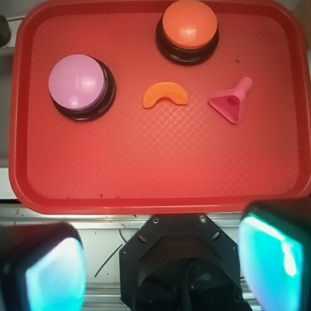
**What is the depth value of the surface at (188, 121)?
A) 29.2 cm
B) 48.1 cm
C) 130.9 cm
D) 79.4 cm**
A)

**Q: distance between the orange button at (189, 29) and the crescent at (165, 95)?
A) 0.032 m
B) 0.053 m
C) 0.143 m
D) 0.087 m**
D)

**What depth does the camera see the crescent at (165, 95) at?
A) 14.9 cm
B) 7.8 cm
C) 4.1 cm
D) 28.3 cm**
D)

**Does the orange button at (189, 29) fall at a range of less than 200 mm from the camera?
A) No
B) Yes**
A)

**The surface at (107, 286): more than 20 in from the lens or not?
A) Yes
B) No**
B)

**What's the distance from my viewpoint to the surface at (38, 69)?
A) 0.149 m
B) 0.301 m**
B)

